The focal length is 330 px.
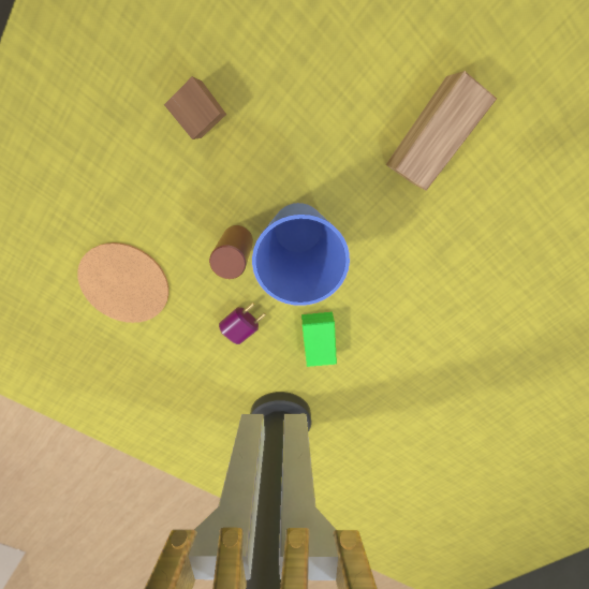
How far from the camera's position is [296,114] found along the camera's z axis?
0.995 feet

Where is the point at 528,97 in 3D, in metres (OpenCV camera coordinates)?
(0.213, -0.180, 0.300)

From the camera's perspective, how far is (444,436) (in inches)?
20.09

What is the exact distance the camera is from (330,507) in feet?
1.958

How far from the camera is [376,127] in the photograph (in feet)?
1.014

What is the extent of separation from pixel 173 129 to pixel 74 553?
2.693 meters

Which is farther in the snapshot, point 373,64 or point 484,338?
point 484,338

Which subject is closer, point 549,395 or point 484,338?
point 484,338

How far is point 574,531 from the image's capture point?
64.2 cm

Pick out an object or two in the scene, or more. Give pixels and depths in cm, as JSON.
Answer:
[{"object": "plug", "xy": [239, 324], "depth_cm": 38.0}, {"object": "cylinder", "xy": [232, 252], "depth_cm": 29.4}, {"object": "cup", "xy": [300, 256], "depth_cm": 35.2}, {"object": "coaster", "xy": [123, 282], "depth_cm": 37.7}, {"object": "block", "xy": [319, 339], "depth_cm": 39.1}]

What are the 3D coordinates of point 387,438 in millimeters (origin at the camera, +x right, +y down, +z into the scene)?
(146, 225, 511)

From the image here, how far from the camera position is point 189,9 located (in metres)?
0.267

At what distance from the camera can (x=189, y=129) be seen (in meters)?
0.278

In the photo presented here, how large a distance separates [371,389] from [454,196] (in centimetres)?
27.3

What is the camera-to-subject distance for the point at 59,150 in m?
0.315

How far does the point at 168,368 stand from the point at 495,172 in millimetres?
449

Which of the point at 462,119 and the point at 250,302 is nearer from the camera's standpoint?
the point at 462,119

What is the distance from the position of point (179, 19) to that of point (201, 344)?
1.093ft
